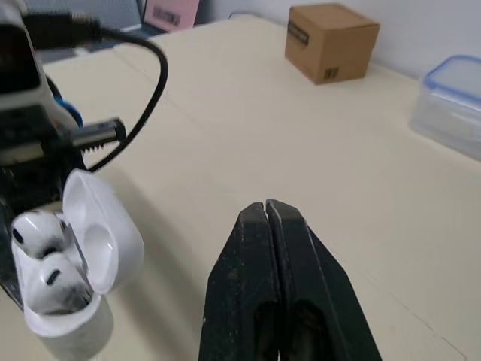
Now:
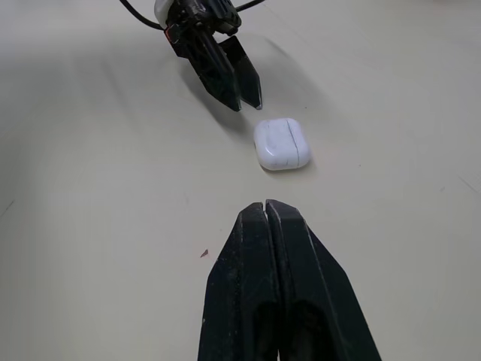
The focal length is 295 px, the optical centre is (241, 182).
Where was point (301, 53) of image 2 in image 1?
[233, 176]
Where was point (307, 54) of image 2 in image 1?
[239, 176]
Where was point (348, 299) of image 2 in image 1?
on the gripper
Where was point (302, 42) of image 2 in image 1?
[233, 161]
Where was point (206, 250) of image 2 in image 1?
out of view
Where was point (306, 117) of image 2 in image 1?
hidden
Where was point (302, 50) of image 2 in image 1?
[234, 172]
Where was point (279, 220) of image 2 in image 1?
on the gripper
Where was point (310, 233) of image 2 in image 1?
on the gripper
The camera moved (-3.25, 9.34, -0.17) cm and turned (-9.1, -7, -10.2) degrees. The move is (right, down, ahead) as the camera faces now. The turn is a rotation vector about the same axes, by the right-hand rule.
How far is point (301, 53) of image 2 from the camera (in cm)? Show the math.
Same point in image 1: (233, 176)
Lens distortion: small
Corrected for the turn = (233, 176) rotated by (9.1, 7, 10.2) degrees = (275, 131)
Parallax in y = 131 - 53 = 78 px
Pixels from centre = 131 - 182 = -51 px
Depth = (focal length * move down - pixels from centre * move ahead) / parallax = (295 * 9.34 - (-51) * (-0.17)) / 78 = (2755.3 - 8.67) / 78 = 2746.63 / 78 = 35.2 cm
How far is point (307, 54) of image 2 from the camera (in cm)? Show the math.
Same point in image 1: (239, 176)
Lens distortion: small
Corrected for the turn = (239, 176) rotated by (9.1, 7, 10.2) degrees = (281, 132)
Parallax in y = 132 - 54 = 78 px
Pixels from centre = 132 - 182 = -50 px
Depth = (focal length * move down - pixels from centre * move ahead) / parallax = (295 * 9.34 - (-50) * (-0.17)) / 78 = (2755.3 - 8.5) / 78 = 2746.8 / 78 = 35.2 cm
